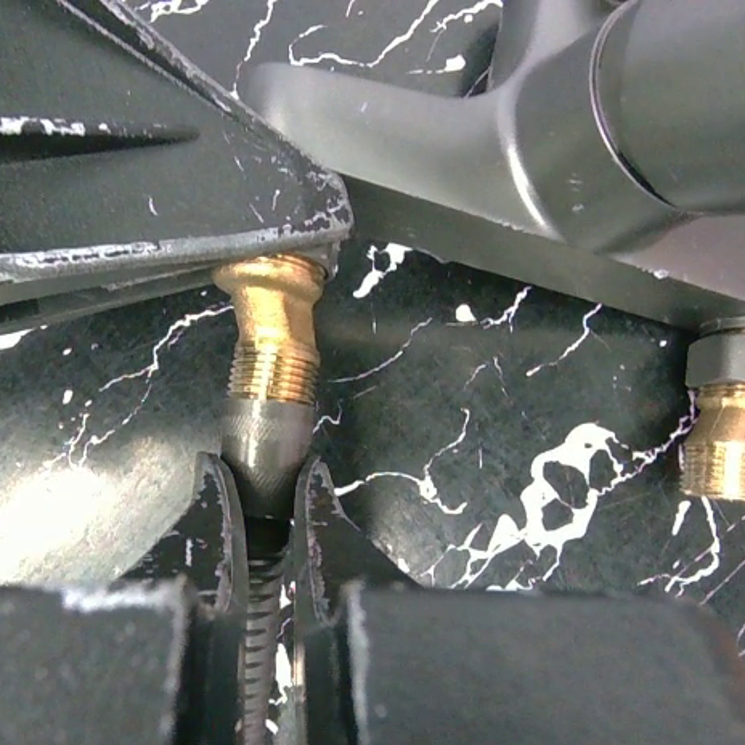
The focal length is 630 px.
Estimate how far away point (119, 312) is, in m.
0.211
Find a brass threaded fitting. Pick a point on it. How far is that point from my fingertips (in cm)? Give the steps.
Where the fingertips would meet: at (275, 474), depth ≈ 14.9 cm
Brass threaded fitting: at (728, 442), depth ≈ 17.2 cm
Forward = object depth − fingertip depth = 17.2 − 14.9 = 2.3 cm
Right of the fingertips ≈ 12.5 cm
Down from the fingertips ≈ -0.6 cm
Total distance = √(forward² + right² + down²) = √(2.3² + 12.5² + (-0.6)²) = 12.7 cm
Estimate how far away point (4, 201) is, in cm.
10.2
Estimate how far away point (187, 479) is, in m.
0.201
